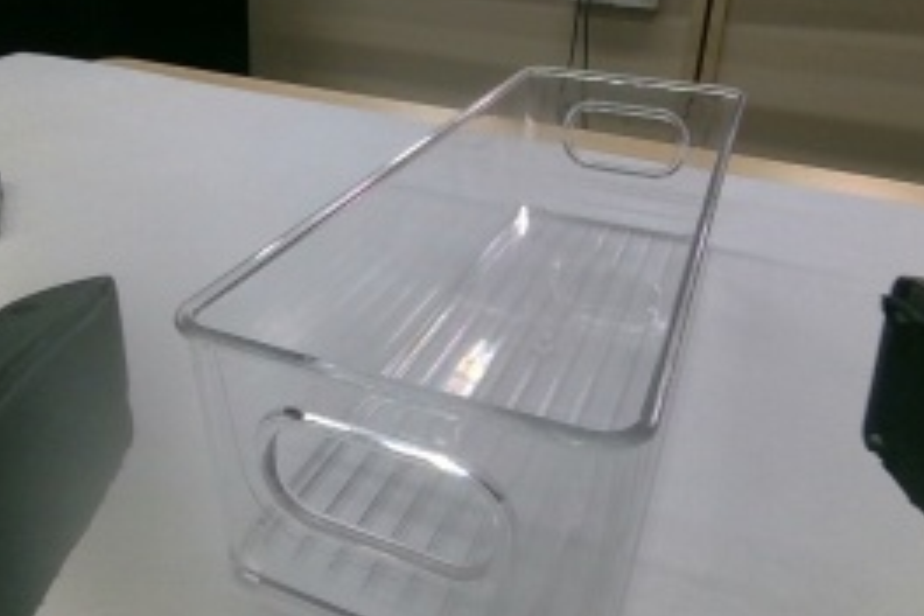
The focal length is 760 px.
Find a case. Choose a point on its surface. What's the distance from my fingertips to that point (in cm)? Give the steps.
Where the fingertips would meet: pixel (486, 295), depth ≈ 11.2 cm
Case: pixel (435, 348), depth ≈ 28.0 cm
Forward = object depth - fingertip depth = 28.0 - 11.2 = 16.8 cm
Right of the fingertips ≈ -0.5 cm
Down from the fingertips ≈ 2.9 cm
Distance = √(forward² + right² + down²) = √(16.8² + (-0.5)² + 2.9²) = 17.1 cm
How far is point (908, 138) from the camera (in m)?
1.378
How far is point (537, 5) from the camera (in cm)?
155.0
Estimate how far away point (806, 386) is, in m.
0.260
